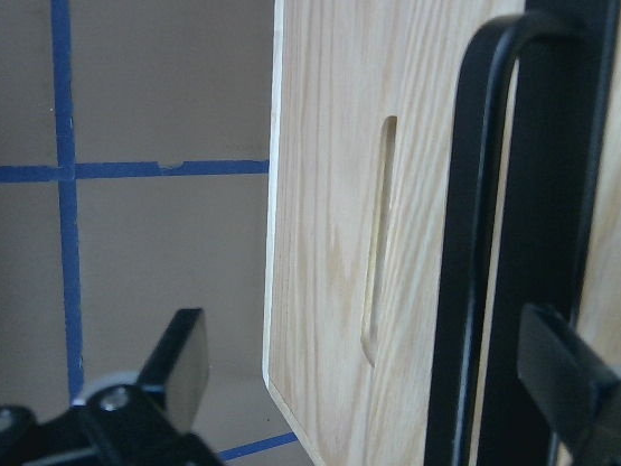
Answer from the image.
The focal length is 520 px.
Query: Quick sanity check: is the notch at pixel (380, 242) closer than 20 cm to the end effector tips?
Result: Yes.
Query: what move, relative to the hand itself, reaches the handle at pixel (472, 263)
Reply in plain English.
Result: Relative to the jaws and in their own frame, the handle at pixel (472, 263) is 2.8 cm right, 2.5 cm up and 1.6 cm back.
